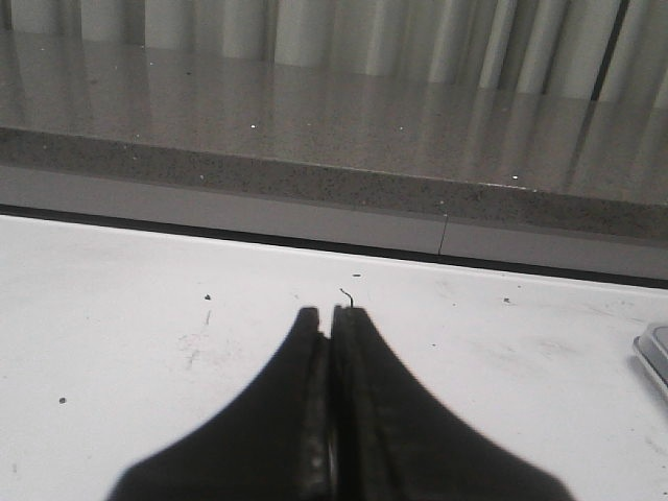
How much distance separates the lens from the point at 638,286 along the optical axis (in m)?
0.546

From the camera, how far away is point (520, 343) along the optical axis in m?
0.432

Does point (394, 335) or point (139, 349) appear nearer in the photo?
point (139, 349)

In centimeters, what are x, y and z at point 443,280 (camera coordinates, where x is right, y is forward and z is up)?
(10.9, 51.6, -5.3)

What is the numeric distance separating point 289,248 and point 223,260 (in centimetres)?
7.1

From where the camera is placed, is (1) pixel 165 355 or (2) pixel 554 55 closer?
(1) pixel 165 355

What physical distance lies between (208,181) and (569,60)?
86.2cm

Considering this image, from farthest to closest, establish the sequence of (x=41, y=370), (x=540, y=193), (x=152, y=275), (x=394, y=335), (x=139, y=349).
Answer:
(x=540, y=193) > (x=152, y=275) > (x=394, y=335) > (x=139, y=349) > (x=41, y=370)

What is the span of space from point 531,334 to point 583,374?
0.053m

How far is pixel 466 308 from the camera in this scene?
0.472 m

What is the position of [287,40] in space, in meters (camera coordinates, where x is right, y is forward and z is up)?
(-0.099, 1.079, 0.393)

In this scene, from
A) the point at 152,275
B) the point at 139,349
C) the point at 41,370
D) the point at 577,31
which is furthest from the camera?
the point at 577,31

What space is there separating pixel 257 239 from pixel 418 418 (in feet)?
1.600

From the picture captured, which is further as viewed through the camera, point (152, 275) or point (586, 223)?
point (586, 223)

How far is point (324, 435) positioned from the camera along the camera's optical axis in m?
0.075

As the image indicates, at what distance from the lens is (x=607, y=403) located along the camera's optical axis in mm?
376

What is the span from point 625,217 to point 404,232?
217mm

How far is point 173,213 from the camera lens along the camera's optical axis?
0.544 m

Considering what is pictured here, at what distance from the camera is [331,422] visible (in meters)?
0.086

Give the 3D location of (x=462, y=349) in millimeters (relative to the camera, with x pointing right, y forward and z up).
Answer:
(104, 417, -99)

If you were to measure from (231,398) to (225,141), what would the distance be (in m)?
0.292

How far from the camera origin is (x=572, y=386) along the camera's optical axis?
38.9 cm

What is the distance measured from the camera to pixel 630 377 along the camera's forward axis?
40.6 cm
